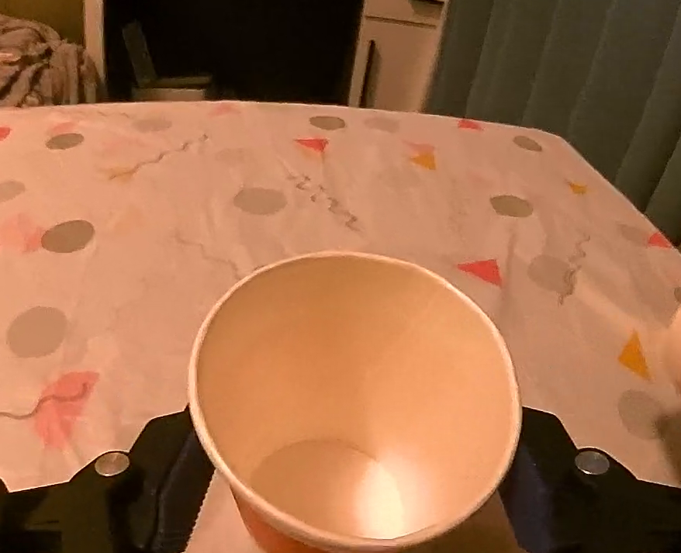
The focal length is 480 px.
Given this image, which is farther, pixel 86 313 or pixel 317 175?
pixel 317 175

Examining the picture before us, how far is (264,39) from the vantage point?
4.059ft

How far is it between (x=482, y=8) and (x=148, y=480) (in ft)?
3.676

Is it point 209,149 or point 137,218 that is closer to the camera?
point 137,218

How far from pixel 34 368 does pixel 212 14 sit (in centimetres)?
134.8

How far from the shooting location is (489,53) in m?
0.883

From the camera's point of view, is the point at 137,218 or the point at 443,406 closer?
the point at 443,406

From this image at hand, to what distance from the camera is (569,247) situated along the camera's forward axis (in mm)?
296

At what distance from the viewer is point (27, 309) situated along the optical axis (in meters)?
0.191

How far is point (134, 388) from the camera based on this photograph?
172mm

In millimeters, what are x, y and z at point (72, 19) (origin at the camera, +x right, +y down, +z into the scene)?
(-804, -748, 1084)

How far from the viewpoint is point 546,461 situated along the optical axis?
0.079 meters

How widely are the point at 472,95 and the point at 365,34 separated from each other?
350mm

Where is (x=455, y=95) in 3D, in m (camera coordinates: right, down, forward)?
(0.281, -0.441, 1.074)

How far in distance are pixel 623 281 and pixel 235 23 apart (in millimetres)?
1303

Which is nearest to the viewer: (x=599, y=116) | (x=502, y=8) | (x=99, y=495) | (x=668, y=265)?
(x=99, y=495)

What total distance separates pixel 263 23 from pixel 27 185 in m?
1.144

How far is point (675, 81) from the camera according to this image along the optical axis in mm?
417

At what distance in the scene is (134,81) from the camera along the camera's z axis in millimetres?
1263

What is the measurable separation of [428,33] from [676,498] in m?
1.266

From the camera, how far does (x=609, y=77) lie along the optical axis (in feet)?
1.788

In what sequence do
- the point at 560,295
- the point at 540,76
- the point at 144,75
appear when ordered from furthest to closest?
1. the point at 144,75
2. the point at 540,76
3. the point at 560,295

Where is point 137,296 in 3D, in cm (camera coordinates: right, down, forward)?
(-9.6, 1.0, 21.0)
